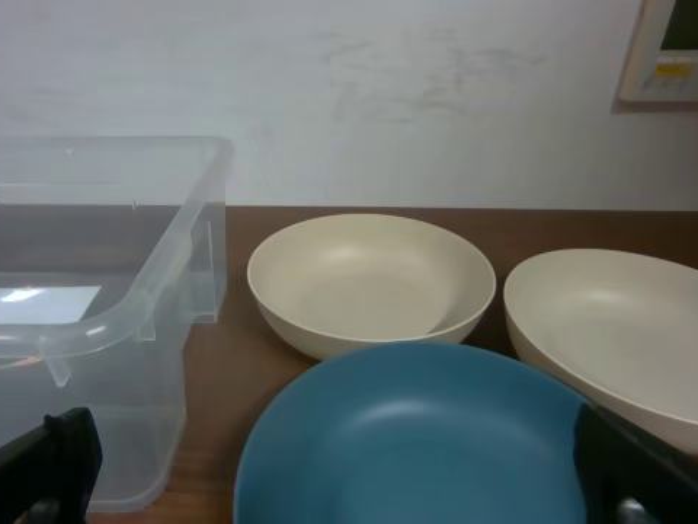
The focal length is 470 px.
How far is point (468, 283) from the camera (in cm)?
40.9
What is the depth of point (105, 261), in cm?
45.0
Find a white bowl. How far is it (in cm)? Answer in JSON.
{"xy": [367, 278], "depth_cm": 46.5}
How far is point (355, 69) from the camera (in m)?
0.544
